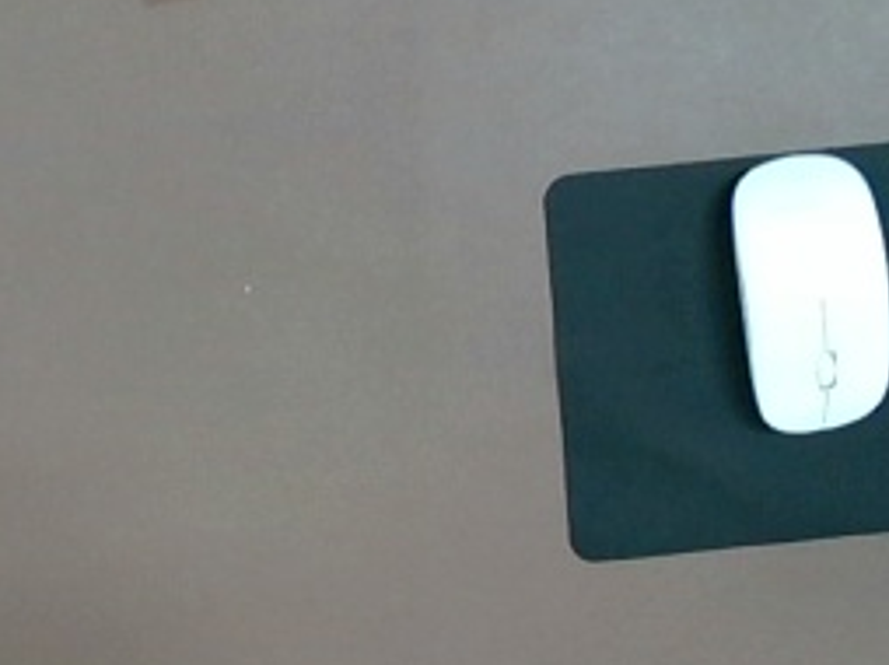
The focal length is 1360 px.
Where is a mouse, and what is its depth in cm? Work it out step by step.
Position in the image: (810, 222)
Edge pixels: (799, 154), (831, 429)
Size in the image = sqrt((831 - 799)^2 + (429 - 154)^2) = 277 px
Real size: about 11.0 cm
Distance = focal length * real size / size in the image = 1360 * 11.0 / 277 = 54.0 cm
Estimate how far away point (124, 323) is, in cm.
55.0
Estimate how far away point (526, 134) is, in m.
0.539
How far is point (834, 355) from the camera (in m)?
0.537
